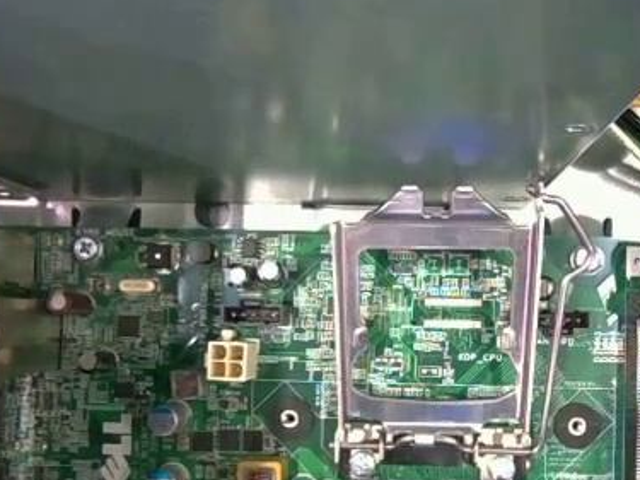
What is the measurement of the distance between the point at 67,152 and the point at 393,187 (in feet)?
0.243

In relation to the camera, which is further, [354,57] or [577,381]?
[577,381]

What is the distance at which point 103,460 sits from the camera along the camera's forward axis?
18.2cm

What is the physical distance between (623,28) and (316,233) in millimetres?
116

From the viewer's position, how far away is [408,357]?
175 millimetres

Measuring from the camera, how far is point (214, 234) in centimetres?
18.7

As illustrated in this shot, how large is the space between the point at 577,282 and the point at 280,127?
9.5cm

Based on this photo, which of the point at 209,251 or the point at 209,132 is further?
the point at 209,251

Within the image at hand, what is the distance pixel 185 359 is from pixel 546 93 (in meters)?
0.121

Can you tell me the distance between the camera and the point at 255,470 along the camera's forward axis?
0.169m

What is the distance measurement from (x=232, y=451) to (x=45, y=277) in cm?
6.9

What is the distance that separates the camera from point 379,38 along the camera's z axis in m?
0.082

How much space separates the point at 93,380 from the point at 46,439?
0.80 inches

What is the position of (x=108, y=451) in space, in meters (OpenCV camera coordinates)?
(-0.057, 0.057, 0.182)

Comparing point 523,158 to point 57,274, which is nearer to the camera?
point 523,158

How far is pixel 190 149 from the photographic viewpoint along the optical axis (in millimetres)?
139

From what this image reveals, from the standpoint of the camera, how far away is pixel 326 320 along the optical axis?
0.180m

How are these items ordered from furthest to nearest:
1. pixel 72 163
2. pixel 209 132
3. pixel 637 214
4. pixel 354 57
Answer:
pixel 637 214
pixel 72 163
pixel 209 132
pixel 354 57

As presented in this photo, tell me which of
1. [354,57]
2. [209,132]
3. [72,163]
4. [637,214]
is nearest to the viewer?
[354,57]

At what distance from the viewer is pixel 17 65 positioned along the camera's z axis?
3.86 inches

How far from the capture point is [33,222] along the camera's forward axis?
0.197 meters

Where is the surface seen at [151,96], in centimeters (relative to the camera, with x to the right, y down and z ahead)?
(-2.5, -2.2, 10.8)

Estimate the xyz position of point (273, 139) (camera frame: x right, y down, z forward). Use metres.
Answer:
(-0.008, -0.018, 0.129)
